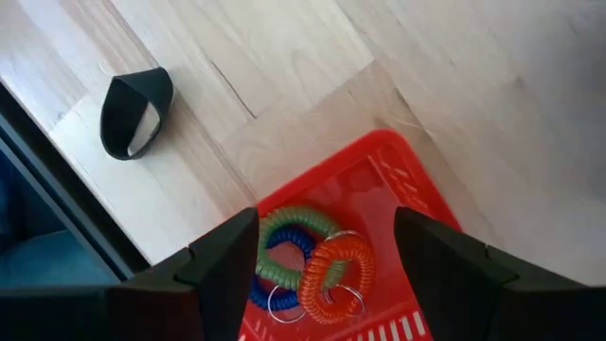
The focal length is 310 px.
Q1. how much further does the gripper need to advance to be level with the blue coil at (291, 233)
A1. 0.046 metres.

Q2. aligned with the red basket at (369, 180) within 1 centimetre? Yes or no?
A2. No.

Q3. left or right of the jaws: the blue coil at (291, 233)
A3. Left.

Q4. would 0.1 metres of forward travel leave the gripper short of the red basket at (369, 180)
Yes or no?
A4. No.

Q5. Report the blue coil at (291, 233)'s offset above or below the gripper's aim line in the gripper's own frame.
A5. Down 0.034 metres.

